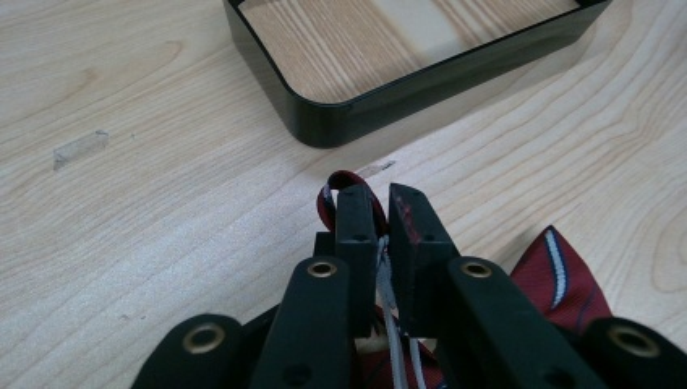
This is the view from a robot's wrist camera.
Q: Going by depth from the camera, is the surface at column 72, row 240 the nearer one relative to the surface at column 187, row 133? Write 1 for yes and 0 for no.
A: 1
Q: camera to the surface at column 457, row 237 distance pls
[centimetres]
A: Approximately 14.8 cm.
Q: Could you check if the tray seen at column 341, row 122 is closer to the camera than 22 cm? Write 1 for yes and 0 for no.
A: 1
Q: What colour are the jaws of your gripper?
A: Black
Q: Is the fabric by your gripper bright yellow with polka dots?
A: No, the fabric is dark red with stripes.
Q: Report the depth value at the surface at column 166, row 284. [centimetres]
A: 12.8 cm or so.
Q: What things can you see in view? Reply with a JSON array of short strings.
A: ["tray", "striped fabric", "gripper jaws", "piece of clear tape", "wooden table"]
